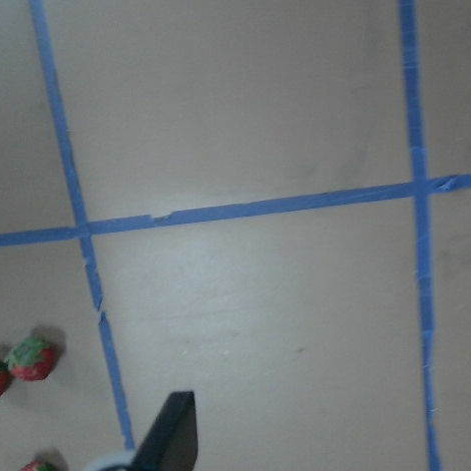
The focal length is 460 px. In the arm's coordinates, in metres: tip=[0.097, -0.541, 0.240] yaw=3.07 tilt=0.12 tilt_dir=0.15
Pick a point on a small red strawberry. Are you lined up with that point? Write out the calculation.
Small red strawberry: pixel (30, 360)
Spot straight below the gripper: (349, 264)
Offset right in the image: about -0.296 m
Offset up in the image: about -0.090 m
Image right, in the arm's axes = (cos(yaw), sin(yaw)) = (cos(3.07), sin(3.07)) = (-0.997, 0.072)
Image up, in the arm's axes = (-sin(yaw), cos(yaw)) = (-0.072, -0.997)
Move = offset right * image right + offset up * image up = -0.296 * (-0.997, 0.072) + (-0.090) * (-0.072, -0.997) = (0.302, 0.068) m
Goal = tip + move = (0.097, -0.541) + (0.302, 0.068) = (0.399, -0.473) m
Length of the move = sqrt(0.302^2 + 0.068^2) = 0.310 m
Lined up (within 0.02 m)? 0.310 >= 0.02, so no
